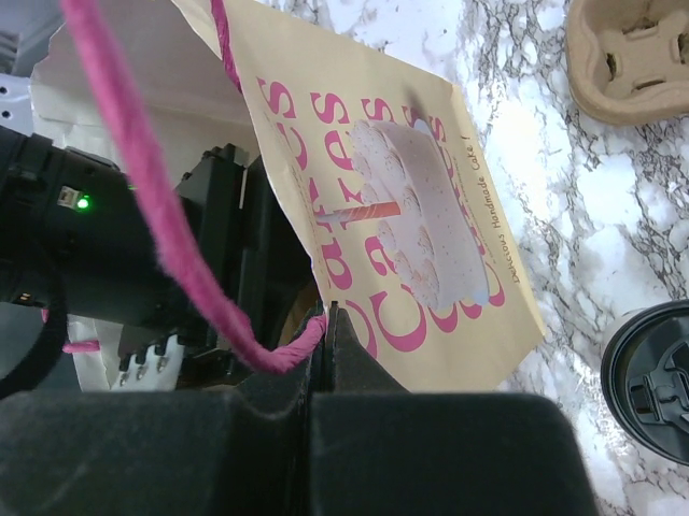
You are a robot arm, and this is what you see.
### Depth of point [70, 217] from the viewer?
Roughly 13.4 centimetres.

### I need to know: is point [619, 135] nearer the camera than point [429, 56] is? Return a boolean.
True

### How much more depth does point [592, 91] have than point [46, 284]?
Roughly 15.4 centimetres.

### How far into the scene is point [664, 499], counting from the camera?
Roughly 32.0 centimetres.

### Depth reading at point [549, 94]?
Roughly 35.6 centimetres.

